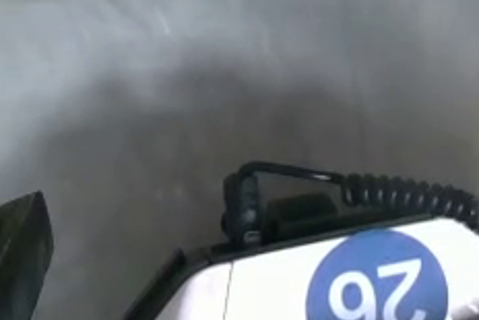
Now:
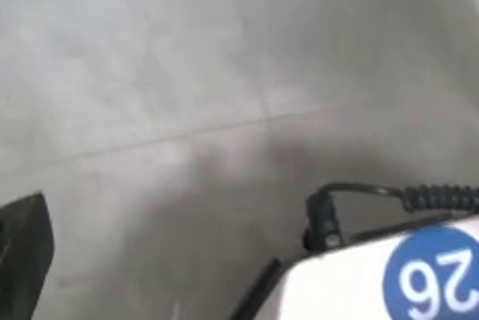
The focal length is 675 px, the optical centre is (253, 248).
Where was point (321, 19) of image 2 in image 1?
[433, 79]
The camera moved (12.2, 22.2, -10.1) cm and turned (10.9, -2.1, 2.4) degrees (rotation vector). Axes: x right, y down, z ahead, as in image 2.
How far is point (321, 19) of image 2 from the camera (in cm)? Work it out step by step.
In image 1: (433, 79)
Lens distortion: small
With the camera's turn undone = (433, 79) rotated by (-10.9, 2.1, -2.4) degrees = (450, 202)
Parallax in y = 202 - 19 = 183 px
Pixels from centre = 202 - 248 = -46 px
Depth = (focal length * move down - pixels from centre * move ahead) / parallax = (675 * 22.2 - (-46) * (-10.1)) / 183 = (14985 - 464.6) / 183 = 14520.4 / 183 = 79.3 cm
